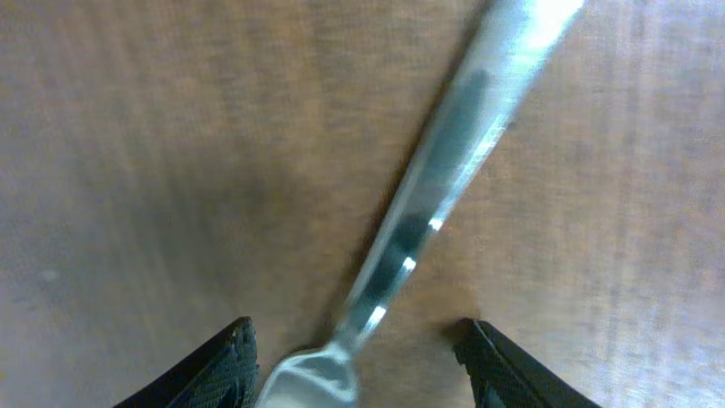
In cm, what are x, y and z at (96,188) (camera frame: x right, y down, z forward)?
(-7.3, -0.4, 10.2)

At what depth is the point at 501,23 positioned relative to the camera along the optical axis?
0.244 feet

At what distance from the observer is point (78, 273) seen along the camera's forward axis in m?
0.11

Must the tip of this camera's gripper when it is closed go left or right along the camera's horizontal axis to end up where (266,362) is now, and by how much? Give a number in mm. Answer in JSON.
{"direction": "left", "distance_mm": 28}

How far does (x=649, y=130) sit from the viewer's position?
0.250ft

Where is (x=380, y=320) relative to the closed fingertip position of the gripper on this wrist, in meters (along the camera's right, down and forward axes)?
(0.006, -0.003, 0.005)

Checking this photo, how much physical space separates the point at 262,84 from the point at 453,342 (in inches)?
3.24

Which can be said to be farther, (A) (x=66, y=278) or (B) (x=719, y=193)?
(A) (x=66, y=278)

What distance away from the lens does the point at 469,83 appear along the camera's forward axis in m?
0.08

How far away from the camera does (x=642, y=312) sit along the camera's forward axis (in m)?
0.09

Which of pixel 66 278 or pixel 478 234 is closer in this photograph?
pixel 478 234

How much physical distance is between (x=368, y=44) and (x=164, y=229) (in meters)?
0.07

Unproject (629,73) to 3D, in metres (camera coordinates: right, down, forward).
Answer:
(0.055, -0.026, 0.074)

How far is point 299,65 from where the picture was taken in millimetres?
83

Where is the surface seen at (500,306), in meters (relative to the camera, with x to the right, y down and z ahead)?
(0.036, 0.027, 0.094)

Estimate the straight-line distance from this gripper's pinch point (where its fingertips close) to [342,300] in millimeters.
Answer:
11

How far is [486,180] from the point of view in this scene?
0.09 m

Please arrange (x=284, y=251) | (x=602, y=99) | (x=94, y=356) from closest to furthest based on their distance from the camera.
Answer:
(x=602, y=99), (x=284, y=251), (x=94, y=356)

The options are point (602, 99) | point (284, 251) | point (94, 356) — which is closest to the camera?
point (602, 99)

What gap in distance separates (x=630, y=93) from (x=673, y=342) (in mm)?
62

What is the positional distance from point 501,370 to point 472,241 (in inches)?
1.15

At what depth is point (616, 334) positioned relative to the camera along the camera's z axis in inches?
3.59

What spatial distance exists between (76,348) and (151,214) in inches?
2.45

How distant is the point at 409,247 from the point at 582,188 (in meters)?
0.04

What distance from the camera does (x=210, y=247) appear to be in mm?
102

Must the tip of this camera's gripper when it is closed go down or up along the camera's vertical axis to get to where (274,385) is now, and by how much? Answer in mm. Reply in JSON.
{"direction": "down", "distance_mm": 22}

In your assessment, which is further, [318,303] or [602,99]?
[318,303]
